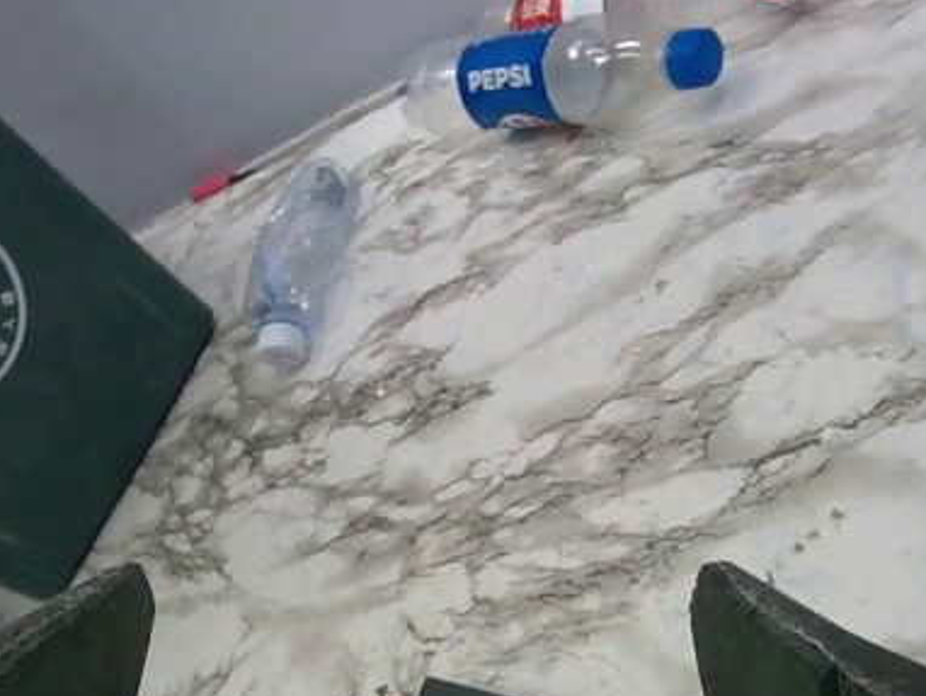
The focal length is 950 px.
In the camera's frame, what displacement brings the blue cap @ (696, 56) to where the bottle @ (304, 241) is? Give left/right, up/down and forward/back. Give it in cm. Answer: left by 23.8 / down by 5.0 / forward by 20.3
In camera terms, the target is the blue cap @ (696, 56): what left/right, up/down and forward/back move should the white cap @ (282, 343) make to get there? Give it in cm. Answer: right by 24.2 / up by 13.3 / back by 13.8
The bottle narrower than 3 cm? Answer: no
